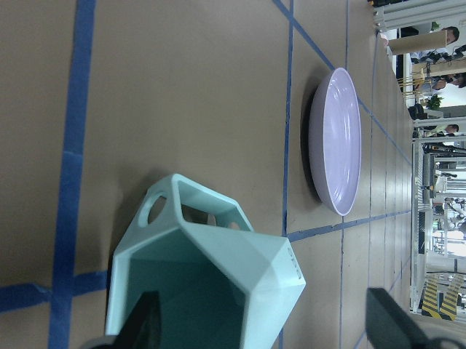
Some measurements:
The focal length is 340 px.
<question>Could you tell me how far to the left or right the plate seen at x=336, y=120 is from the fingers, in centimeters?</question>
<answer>Looks like 13.3 cm to the right.</answer>
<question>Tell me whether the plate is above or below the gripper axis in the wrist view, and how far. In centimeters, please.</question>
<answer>Just 10.0 cm up.</answer>
